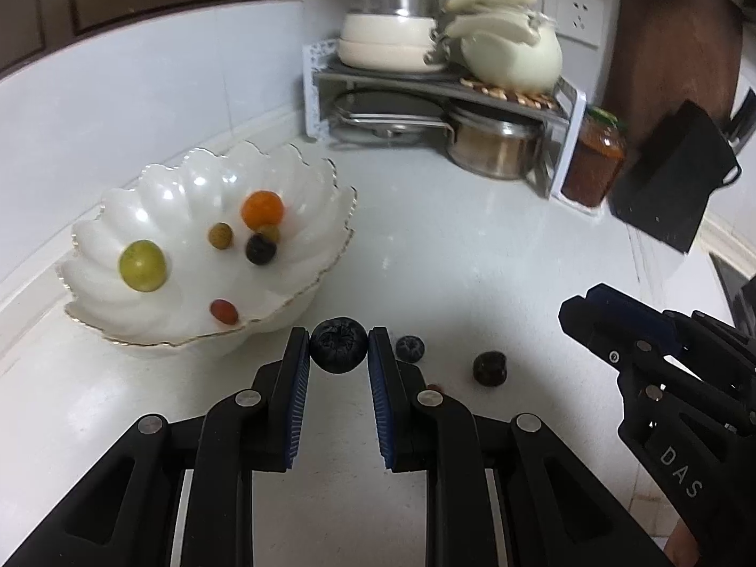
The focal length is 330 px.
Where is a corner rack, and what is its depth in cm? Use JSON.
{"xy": [448, 78], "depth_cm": 39.6}
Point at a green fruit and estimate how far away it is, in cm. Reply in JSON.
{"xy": [142, 265], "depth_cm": 25.6}
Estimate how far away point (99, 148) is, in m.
0.284
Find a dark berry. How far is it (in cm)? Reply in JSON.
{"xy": [260, 248], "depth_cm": 29.4}
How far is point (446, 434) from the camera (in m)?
0.063
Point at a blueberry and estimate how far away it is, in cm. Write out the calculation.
Position in the image: (338, 345)
Edge pixels: (330, 318), (347, 372)
Size in the image = sqrt((347 - 330)^2 + (372 - 318)^2) = 57 px
Physical size: about 2.1 cm
Distance = focal length * physical size / size in the image = 330 * 2.1 / 57 = 12.2 cm
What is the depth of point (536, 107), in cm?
34.2
